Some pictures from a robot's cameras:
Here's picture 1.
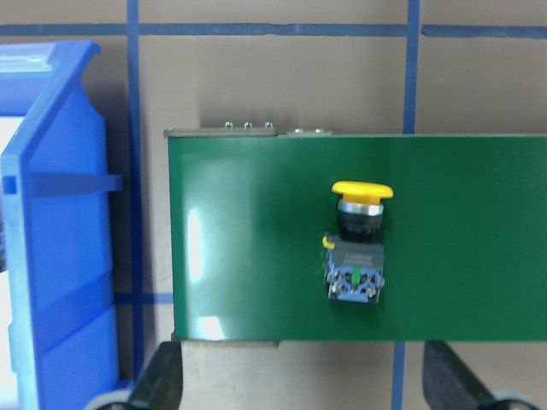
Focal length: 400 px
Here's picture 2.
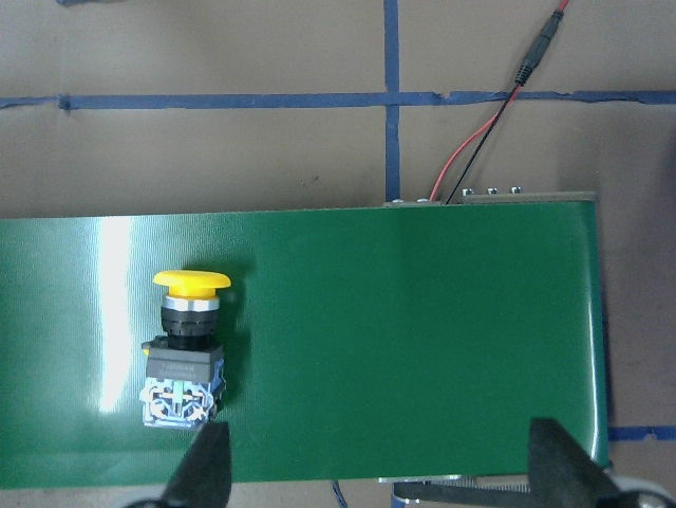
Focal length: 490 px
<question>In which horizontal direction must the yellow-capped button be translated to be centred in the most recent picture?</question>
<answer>Right</answer>
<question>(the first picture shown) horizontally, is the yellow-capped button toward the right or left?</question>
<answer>Right</answer>
